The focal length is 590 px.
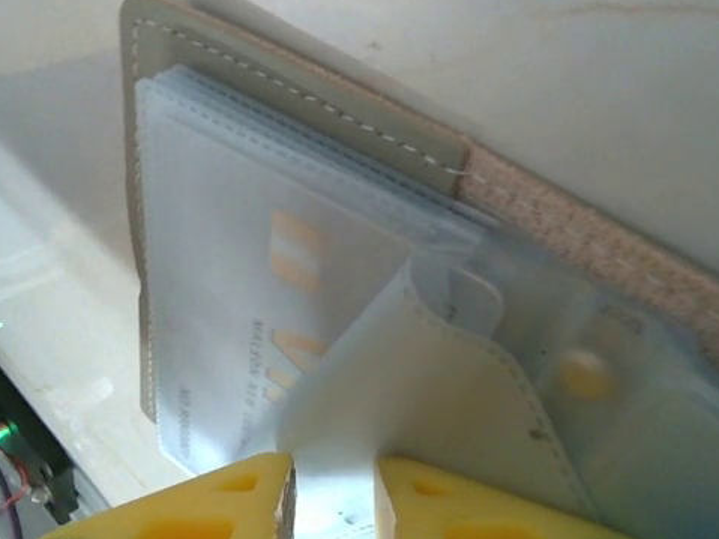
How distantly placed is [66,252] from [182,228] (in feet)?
0.293

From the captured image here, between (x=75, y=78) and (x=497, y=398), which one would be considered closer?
(x=497, y=398)

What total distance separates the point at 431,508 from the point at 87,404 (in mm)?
180

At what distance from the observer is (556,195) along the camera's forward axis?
63 millimetres

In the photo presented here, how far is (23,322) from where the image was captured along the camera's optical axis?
0.227 meters

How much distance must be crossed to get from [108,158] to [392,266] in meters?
0.081

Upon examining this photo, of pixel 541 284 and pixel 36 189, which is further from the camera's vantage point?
pixel 36 189

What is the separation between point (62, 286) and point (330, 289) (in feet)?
0.432

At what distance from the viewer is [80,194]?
0.462ft

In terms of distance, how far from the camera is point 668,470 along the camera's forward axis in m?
0.063

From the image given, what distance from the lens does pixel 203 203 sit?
87 mm

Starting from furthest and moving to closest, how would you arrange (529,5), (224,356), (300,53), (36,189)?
(36,189), (224,356), (300,53), (529,5)

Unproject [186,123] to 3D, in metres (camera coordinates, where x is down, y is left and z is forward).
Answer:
(-0.021, 0.024, 0.082)

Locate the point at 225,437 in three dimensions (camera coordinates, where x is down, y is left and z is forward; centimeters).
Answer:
(3.4, 2.7, 11.7)

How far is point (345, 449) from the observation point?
0.092m

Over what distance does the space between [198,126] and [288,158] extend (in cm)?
1.6

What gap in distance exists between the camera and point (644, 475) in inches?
2.54

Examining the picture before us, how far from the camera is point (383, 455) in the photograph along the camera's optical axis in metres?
0.088

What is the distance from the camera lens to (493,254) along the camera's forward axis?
0.066m

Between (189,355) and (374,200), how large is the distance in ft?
0.188

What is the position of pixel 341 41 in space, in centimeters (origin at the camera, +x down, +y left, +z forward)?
(-2.8, 0.2, 7.3)

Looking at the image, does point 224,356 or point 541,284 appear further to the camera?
point 224,356

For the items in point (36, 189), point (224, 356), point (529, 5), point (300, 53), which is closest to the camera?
point (529, 5)
